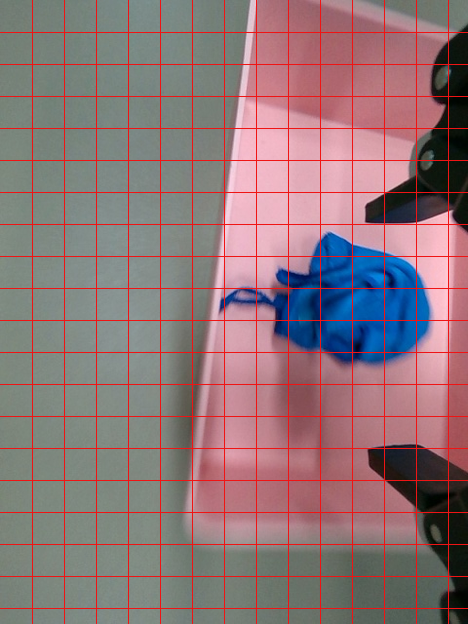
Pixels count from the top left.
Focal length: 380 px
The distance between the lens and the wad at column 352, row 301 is 26.5 centimetres.
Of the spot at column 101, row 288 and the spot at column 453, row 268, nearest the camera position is the spot at column 101, row 288.
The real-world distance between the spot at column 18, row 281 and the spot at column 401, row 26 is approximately 31.4 centimetres.
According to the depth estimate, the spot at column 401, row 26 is 24.7 centimetres from the camera.
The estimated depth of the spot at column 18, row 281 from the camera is 26.7 centimetres.
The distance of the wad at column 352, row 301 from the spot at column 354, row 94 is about 17.4 centimetres.
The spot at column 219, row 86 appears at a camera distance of 31.4 centimetres.
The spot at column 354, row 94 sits 30.3 centimetres from the camera.
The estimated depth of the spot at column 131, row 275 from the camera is 28.4 centimetres.
